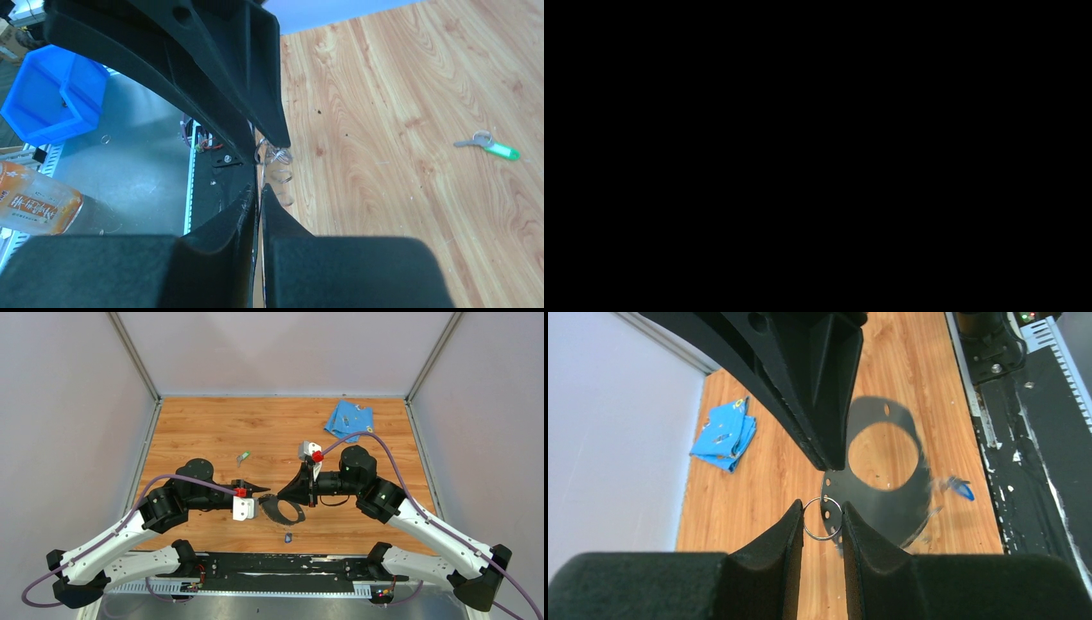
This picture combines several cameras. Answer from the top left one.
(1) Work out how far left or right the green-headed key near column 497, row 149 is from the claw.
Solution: Right by 35.1 cm.
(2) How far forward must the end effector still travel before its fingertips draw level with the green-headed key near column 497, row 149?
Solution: Approximately 19.1 cm.
